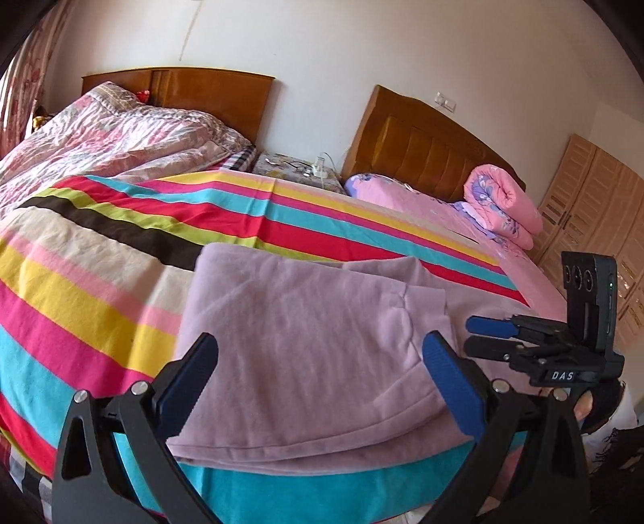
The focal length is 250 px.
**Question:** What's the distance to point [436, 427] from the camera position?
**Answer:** 16.9 cm

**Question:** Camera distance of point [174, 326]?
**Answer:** 19.3 cm

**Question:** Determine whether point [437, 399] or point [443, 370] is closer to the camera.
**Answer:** Point [443, 370]

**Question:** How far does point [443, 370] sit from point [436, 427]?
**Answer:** 14.2 cm

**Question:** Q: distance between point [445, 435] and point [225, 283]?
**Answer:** 24.5 cm

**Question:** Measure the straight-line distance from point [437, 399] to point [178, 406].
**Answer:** 19.8 cm

